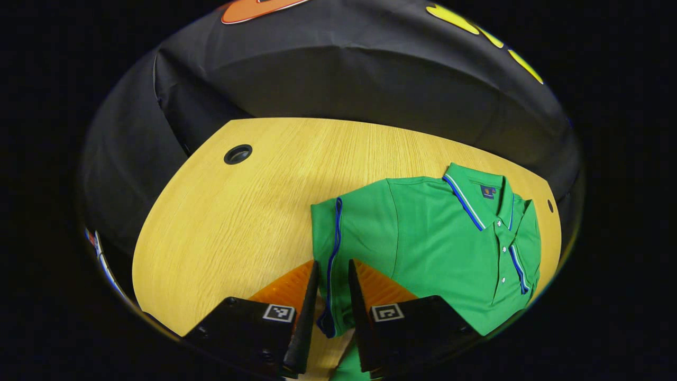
If I'm looking through this camera, how far away is the spot at x=227, y=284?
I'd estimate 4.7 inches.

What depth does the camera see the spot at x=339, y=270 at?
Around 5.7 inches.

Which is closer to where the photo was taken from, the spot at x=415, y=252 or the spot at x=258, y=282?
The spot at x=258, y=282, I think.

How far off is the spot at x=415, y=252 from the spot at x=206, y=154?
They're about 15.3 inches apart.

Give the depth of the spot at x=206, y=154 relative to the camera.
It's about 9.9 inches away.

Depth-wise, the spot at x=253, y=179 or the spot at x=262, y=153: which comes first?
I'd say the spot at x=253, y=179.

Now find how far the spot at x=227, y=284 is from the spot at x=339, y=270.
Roughly 4.6 inches.

